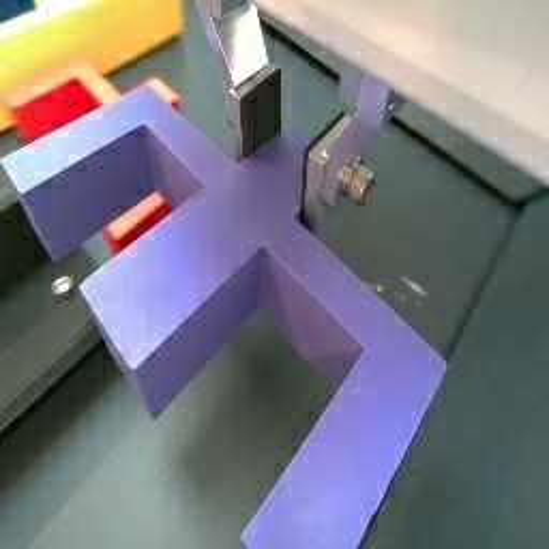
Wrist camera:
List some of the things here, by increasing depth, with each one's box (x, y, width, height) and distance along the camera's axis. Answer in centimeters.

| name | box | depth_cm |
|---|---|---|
| red plastic block | [6, 62, 176, 193] | 27.6 |
| yellow block | [0, 0, 184, 131] | 31.0 |

